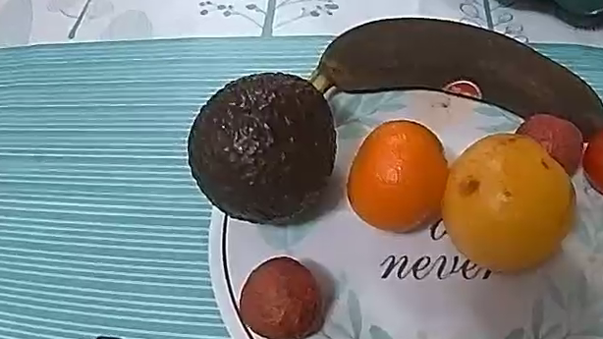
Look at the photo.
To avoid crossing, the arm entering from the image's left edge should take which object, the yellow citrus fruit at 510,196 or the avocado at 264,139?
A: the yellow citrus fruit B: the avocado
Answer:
B
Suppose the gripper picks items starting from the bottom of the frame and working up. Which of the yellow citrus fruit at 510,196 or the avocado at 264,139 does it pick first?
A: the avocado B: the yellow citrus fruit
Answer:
B
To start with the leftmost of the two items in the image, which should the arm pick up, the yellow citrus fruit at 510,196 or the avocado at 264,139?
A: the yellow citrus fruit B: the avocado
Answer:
B
